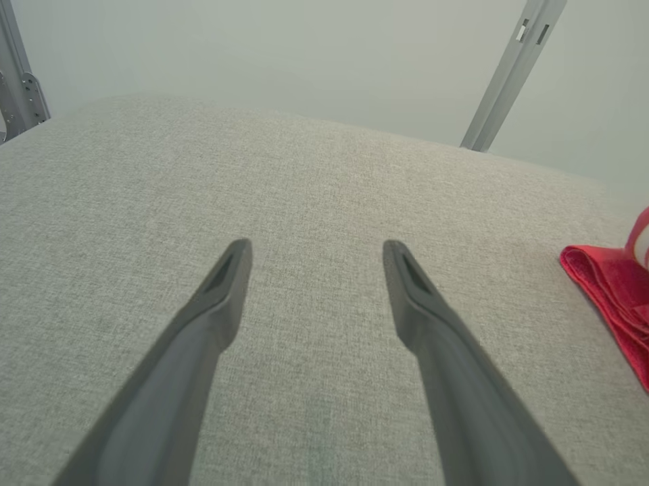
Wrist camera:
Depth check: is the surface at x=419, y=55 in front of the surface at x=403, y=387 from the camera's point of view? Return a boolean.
false
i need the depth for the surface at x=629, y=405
16.8 centimetres
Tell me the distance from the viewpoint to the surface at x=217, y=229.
20.5 centimetres
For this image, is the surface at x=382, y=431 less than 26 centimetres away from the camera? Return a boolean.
true
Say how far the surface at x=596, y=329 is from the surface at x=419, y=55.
57.9 centimetres
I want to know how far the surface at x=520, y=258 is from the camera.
23.5 centimetres
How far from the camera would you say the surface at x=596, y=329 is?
20.0 centimetres
